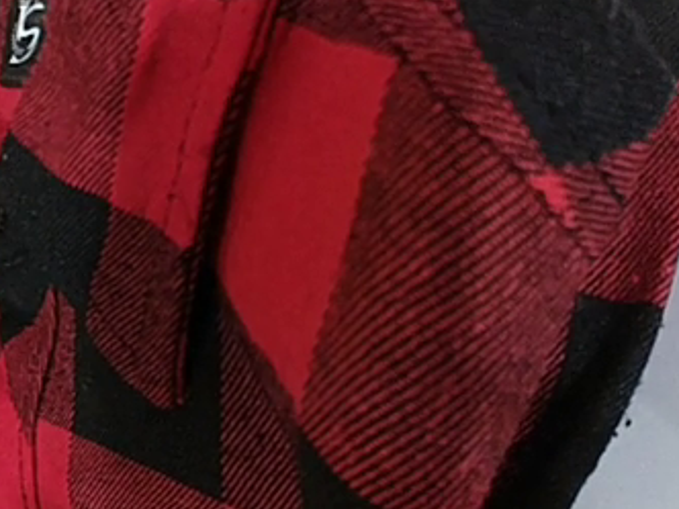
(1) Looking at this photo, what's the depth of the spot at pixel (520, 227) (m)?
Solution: 0.058 m.
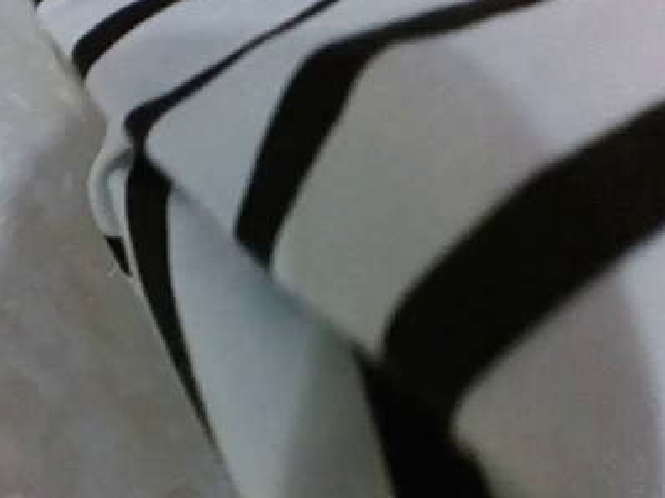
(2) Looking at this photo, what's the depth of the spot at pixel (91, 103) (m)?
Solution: 0.082 m.
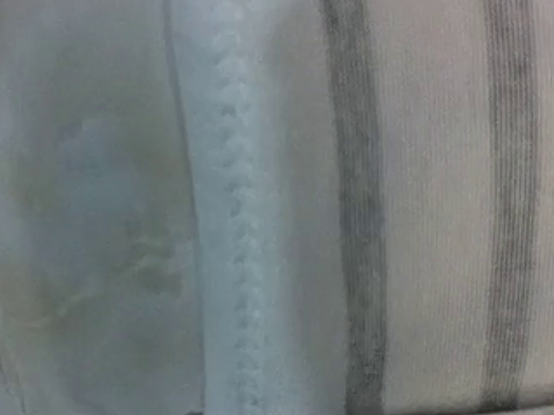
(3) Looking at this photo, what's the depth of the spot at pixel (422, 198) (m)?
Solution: 0.067 m.
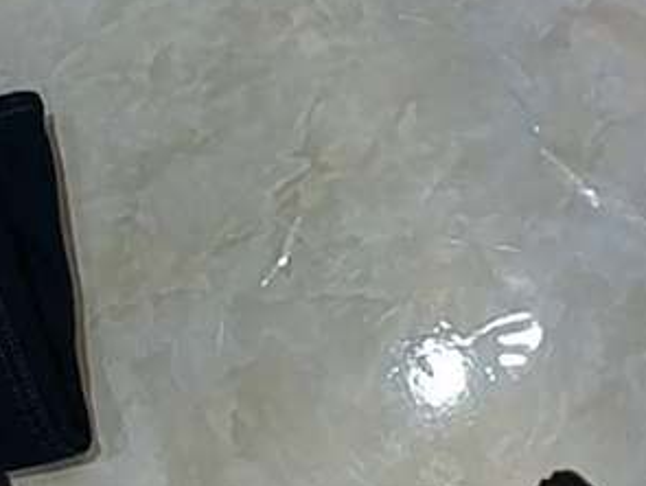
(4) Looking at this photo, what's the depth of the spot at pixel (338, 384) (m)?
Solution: 0.310 m.
